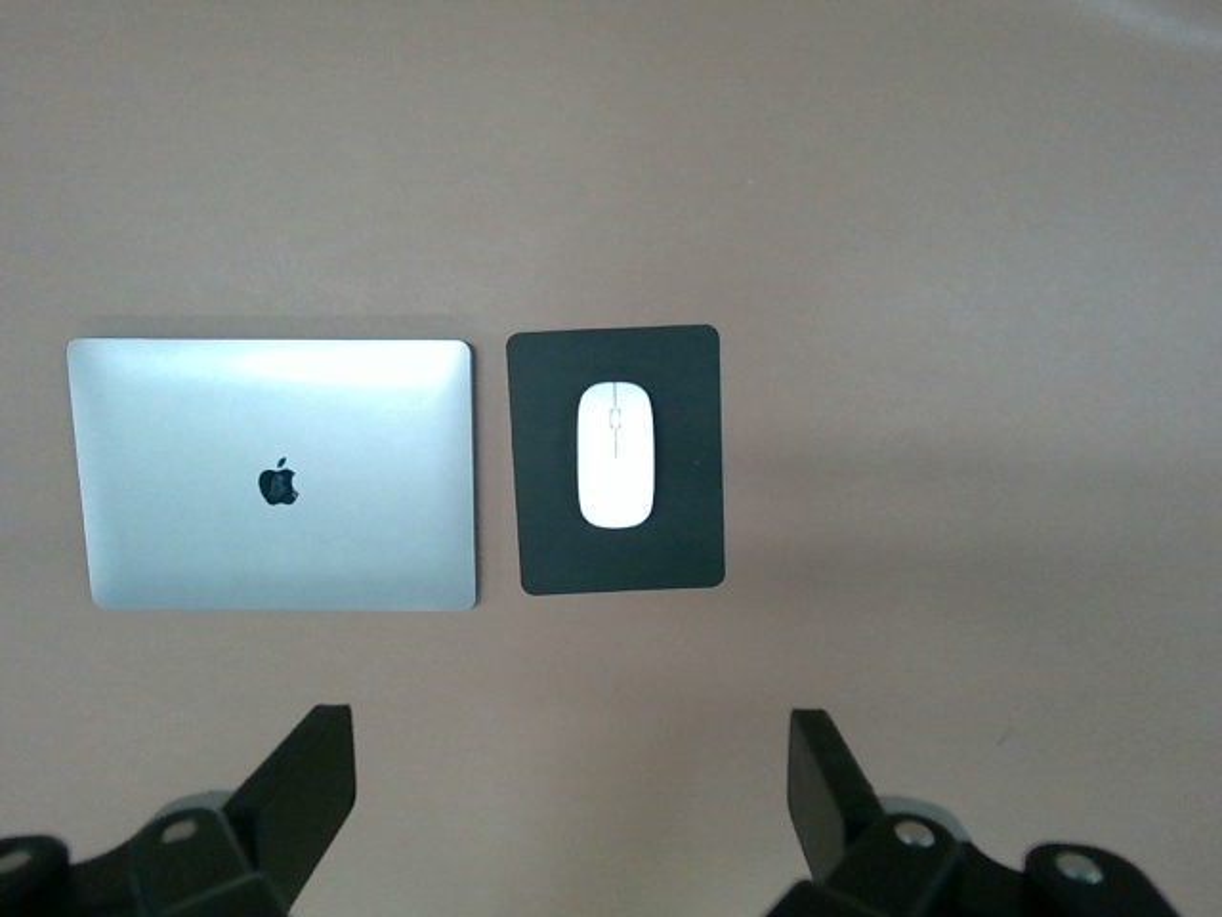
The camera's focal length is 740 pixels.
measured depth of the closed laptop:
0.58 m
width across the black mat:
0.16 m
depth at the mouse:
0.56 m
